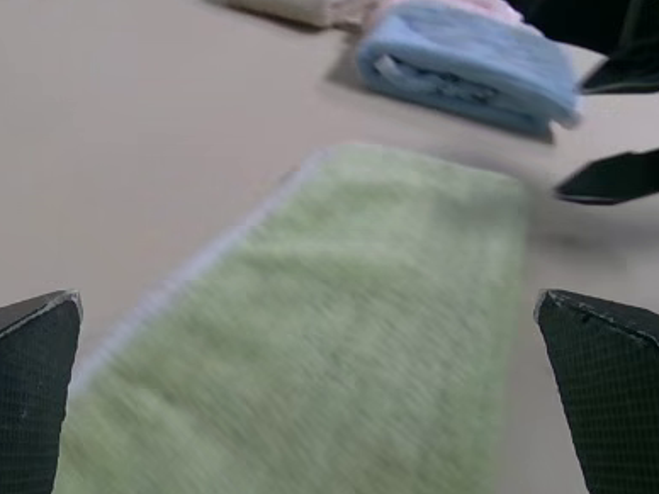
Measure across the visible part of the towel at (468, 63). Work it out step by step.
Real size ≈ 15.5 cm
Edges: (366, 35), (577, 94)
Size in the image = √((577 - 366)² + (94 - 35)²) = 219 px
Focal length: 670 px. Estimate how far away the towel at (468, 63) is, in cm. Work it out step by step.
Distance from the camera = focal length × real size / size in the image = 670 × 15.5 / 219 = 47.4 cm
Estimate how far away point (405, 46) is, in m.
0.486
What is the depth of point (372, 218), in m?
0.320
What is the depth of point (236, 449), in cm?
18.6
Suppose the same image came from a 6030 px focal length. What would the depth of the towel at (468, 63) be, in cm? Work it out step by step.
Distance from the camera = focal length × real size / size in the image = 6030 × 15.5 / 219 = 426.8 cm
